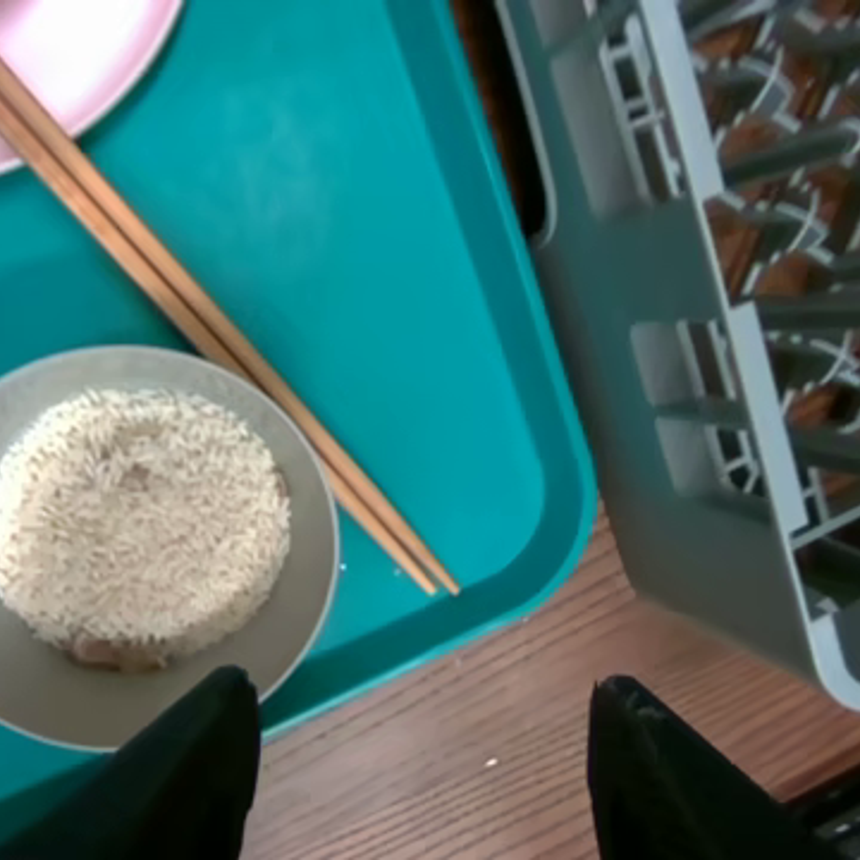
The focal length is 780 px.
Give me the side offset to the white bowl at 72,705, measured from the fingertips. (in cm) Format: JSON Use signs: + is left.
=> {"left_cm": 10.7}
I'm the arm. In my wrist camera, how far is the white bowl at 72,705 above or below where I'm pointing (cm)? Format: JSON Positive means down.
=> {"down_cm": 10.6}
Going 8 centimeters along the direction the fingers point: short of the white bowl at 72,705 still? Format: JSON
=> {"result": true}
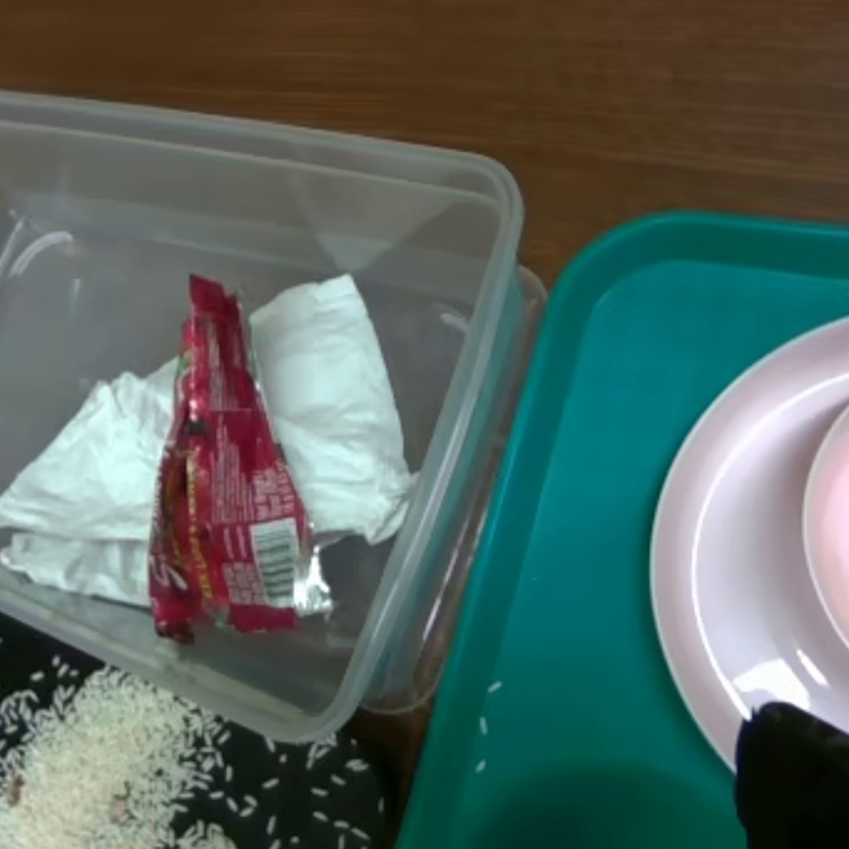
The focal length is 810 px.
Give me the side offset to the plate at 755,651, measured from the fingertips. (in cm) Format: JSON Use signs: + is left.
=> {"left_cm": -13.7}
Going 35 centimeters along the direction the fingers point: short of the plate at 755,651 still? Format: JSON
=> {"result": false}
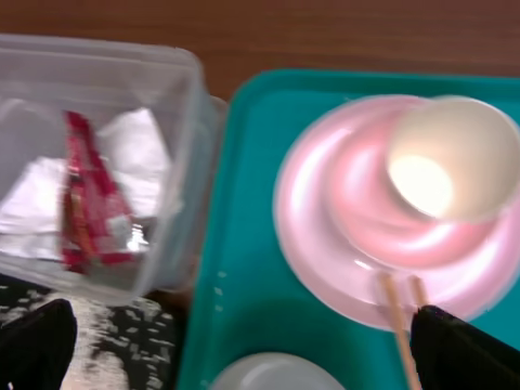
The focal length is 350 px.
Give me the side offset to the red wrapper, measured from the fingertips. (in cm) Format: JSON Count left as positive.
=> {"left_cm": 11.5}
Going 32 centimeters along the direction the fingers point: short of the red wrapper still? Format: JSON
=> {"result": false}
